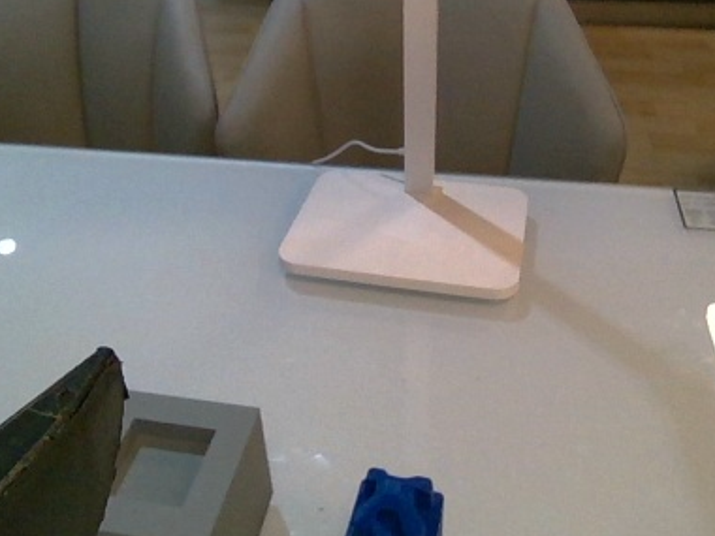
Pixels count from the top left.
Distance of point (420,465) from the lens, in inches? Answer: 20.0 inches.
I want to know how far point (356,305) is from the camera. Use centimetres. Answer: 65.1 centimetres.
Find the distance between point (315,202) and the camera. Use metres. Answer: 0.743 metres.
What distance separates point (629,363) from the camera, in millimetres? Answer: 586 millimetres.
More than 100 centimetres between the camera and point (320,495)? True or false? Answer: False.
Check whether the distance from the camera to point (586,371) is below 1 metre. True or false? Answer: True.
